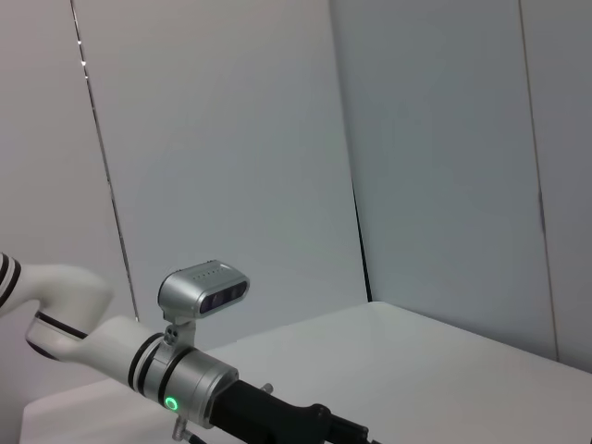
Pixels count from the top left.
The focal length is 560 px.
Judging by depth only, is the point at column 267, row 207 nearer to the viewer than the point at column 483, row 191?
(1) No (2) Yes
(1)
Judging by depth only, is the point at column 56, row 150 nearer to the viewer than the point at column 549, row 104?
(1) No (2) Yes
(1)
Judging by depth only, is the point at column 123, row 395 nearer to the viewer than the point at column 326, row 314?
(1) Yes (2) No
(1)
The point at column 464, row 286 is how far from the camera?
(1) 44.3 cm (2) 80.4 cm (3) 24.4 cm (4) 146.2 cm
(2)
